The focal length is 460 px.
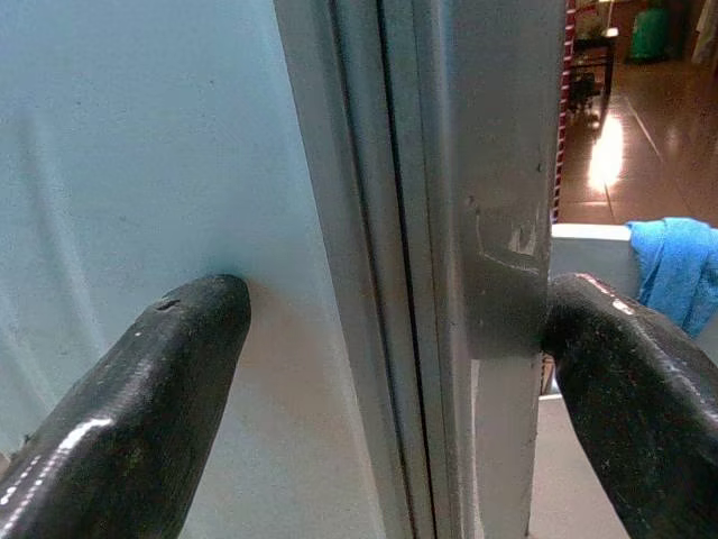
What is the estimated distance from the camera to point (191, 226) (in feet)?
0.324

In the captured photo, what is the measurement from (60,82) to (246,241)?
1.90 inches

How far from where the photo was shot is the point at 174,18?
8.2cm

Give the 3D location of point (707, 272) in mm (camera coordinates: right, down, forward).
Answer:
(354, 10, 459)

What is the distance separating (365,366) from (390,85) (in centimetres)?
6.0

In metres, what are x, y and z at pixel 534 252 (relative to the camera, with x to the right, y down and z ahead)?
(0.034, -0.002, 0.087)

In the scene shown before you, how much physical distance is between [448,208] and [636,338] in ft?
0.117

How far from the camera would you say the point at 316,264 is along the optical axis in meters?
0.098

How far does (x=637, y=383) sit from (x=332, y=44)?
69 mm

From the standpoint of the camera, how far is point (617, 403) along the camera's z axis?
0.235 ft

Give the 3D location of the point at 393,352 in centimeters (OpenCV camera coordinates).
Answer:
(0.8, 2.0, 10.0)

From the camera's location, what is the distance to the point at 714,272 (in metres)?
0.456

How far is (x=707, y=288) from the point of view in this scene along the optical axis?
46.1 cm

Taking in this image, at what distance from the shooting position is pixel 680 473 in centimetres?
5.9

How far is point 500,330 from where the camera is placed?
95mm

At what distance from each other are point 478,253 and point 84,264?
9.2 centimetres

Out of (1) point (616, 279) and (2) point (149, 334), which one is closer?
(2) point (149, 334)

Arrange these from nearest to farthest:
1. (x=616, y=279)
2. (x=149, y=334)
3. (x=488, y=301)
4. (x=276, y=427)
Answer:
(x=149, y=334)
(x=488, y=301)
(x=276, y=427)
(x=616, y=279)

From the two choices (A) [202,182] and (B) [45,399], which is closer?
(A) [202,182]

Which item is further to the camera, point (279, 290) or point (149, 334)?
point (279, 290)

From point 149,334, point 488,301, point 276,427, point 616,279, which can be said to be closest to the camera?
point 149,334

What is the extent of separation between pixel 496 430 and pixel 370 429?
3.2 cm

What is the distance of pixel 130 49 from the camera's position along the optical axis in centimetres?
8.6
